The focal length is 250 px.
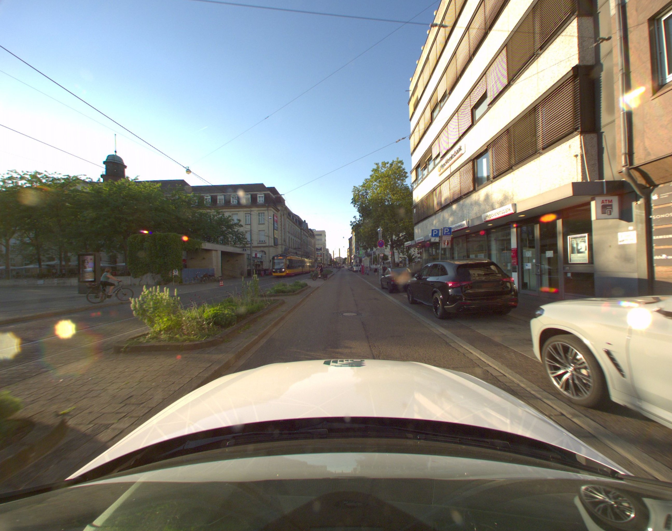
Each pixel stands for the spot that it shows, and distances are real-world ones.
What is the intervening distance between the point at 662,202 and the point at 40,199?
140 feet

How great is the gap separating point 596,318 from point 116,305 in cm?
1570

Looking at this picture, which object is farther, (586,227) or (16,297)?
(16,297)

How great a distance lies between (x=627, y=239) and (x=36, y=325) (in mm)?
16525

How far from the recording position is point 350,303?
1040 cm

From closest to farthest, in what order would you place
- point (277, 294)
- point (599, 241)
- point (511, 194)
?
1. point (599, 241)
2. point (511, 194)
3. point (277, 294)

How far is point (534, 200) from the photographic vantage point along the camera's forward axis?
304 inches

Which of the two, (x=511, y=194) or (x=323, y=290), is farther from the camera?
(x=323, y=290)

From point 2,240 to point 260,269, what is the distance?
31.2 meters

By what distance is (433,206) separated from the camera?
18.6 meters

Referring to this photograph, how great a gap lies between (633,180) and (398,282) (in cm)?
882

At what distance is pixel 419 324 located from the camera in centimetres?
647

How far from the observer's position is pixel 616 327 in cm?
224

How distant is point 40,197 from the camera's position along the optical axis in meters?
25.4

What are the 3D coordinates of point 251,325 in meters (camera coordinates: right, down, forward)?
(-2.22, 1.51, 6.28)

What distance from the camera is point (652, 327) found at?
6.50ft

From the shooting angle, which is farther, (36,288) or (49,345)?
(36,288)

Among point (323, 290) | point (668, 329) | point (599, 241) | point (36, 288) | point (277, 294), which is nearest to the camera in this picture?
point (668, 329)

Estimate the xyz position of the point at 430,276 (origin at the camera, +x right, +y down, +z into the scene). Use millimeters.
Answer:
(2815, 379, 7886)

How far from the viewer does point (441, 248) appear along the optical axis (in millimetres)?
18917

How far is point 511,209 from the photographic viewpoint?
862 centimetres

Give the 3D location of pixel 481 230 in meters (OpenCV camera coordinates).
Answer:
(7.44, -1.73, 13.27)

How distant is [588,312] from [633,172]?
20.3 ft
